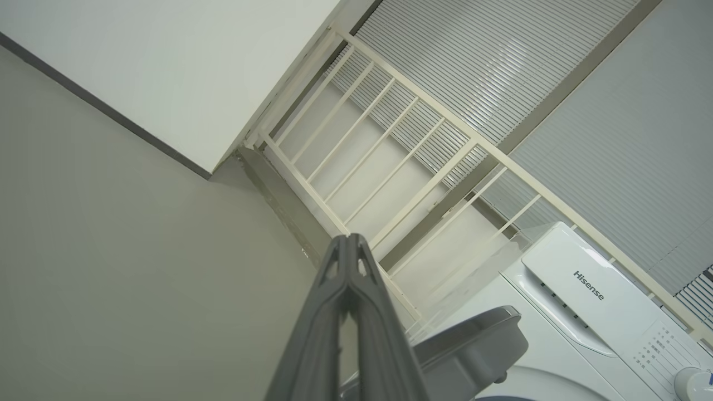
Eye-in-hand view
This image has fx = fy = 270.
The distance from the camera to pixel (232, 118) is 108.9 centimeters.
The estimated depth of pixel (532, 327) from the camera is 37.4 centimeters.
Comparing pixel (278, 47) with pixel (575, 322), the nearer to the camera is pixel (575, 322).
